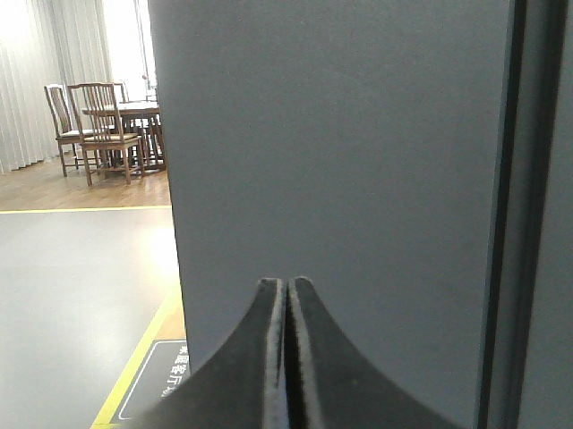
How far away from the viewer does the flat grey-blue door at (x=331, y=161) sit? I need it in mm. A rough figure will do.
The photo places the flat grey-blue door at (x=331, y=161) at a depth of 491 mm.
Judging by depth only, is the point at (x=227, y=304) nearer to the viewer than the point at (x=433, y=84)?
no
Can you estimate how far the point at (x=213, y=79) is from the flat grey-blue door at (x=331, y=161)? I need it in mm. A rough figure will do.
In the real scene, the flat grey-blue door at (x=331, y=161) and the point at (x=213, y=79) are separated by 155 mm, point to point.
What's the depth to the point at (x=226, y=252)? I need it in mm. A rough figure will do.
The depth of the point at (x=226, y=252) is 521 mm.
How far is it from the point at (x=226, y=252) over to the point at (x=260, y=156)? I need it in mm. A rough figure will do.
The point at (x=260, y=156) lies at a distance from the point at (x=226, y=252) of about 122 mm.
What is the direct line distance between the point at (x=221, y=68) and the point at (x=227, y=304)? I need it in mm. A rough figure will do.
The point at (x=221, y=68) and the point at (x=227, y=304) sit about 275 mm from each other.
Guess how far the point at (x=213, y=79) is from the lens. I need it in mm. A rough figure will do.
The point at (x=213, y=79) lies at roughly 471 mm from the camera.
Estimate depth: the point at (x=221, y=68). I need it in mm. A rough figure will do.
The point at (x=221, y=68) sits 468 mm from the camera.
